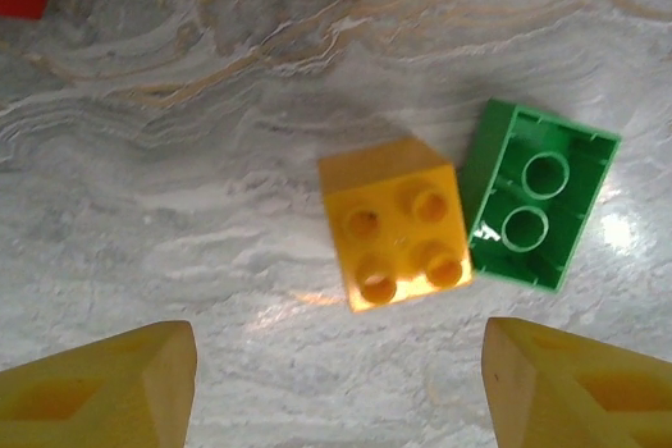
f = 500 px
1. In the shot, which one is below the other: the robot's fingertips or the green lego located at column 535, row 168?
the robot's fingertips
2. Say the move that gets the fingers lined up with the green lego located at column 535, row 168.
5.7 cm right / 0.8 cm up
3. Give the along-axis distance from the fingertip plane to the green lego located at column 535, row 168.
roughly 6.0 cm
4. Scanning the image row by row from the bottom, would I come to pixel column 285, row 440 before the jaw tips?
yes
